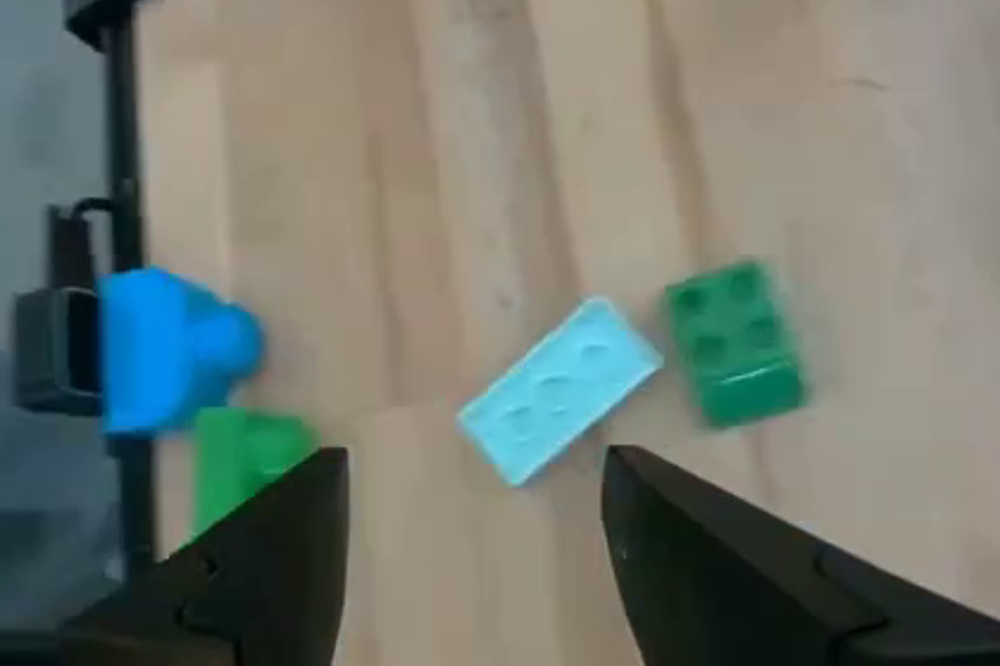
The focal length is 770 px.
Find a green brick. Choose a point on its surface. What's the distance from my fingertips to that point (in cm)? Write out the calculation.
Where the fingertips would meet: pixel (473, 477), depth ≈ 10.9 cm
Green brick: pixel (734, 338), depth ≈ 23.7 cm
Ahead = object depth − fingertip depth = 23.7 − 10.9 = 12.8 cm
Right of the fingertips ≈ 9.3 cm
Down from the fingertips ≈ -2.1 cm
Total distance = √(ahead² + right² + down²) = √(12.8² + 9.3² + (-2.1)²) = 16.0 cm
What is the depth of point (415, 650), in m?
0.274
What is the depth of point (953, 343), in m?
0.234
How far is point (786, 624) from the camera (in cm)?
6.4
